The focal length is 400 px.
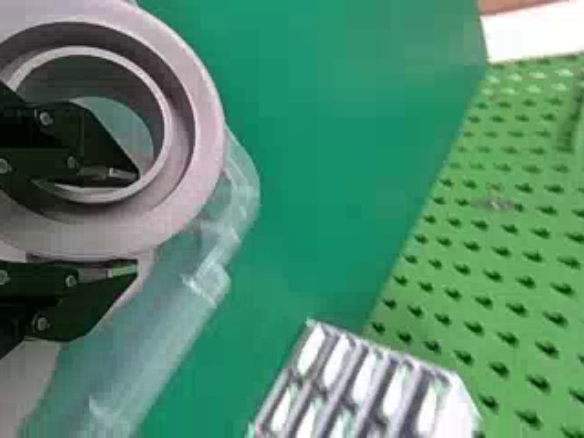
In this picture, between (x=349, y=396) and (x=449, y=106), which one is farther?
(x=449, y=106)

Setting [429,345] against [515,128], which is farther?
[515,128]

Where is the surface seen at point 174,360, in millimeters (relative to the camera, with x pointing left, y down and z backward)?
(80, 96, -267)

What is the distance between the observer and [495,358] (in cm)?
56.6

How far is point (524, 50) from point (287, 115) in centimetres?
104.2

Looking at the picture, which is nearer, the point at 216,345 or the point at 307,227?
the point at 216,345

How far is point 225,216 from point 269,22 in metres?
0.289

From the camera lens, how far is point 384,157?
688 mm

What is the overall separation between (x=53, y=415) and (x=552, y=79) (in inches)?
41.82

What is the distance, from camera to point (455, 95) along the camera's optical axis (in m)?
0.876

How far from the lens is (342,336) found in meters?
0.533

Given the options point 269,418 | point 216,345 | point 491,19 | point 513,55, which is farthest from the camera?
point 491,19

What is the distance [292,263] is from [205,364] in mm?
174

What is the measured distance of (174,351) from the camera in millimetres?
266

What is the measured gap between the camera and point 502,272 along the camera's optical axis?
0.642 m

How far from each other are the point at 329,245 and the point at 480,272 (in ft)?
0.899

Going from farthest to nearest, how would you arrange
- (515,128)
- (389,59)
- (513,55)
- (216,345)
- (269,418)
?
(513,55)
(515,128)
(389,59)
(269,418)
(216,345)

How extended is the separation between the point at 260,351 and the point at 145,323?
11.14 inches

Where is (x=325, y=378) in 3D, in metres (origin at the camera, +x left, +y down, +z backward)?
(-0.043, 0.205, -0.503)

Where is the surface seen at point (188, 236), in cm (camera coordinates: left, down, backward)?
(8.1, 1.4, -31.2)

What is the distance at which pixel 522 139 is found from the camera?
803 mm

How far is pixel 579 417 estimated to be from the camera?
0.478m

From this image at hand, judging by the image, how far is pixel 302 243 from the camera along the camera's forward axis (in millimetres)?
558
